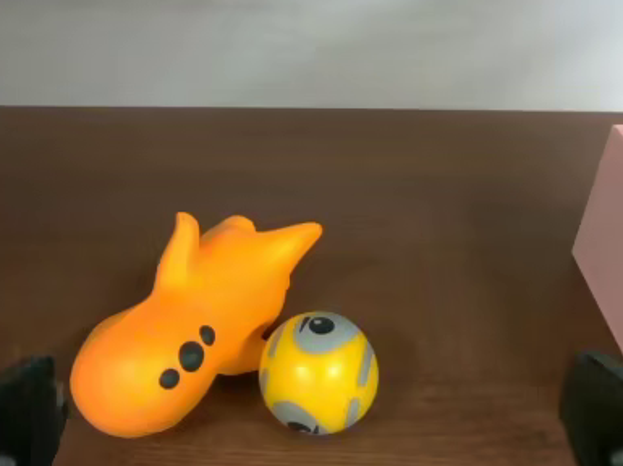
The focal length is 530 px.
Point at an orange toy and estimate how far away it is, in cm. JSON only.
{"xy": [186, 338], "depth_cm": 25.0}
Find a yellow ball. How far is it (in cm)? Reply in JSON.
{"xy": [316, 371], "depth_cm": 23.5}
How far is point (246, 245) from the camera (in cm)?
30.5
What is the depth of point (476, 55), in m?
0.581
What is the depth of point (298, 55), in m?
0.589
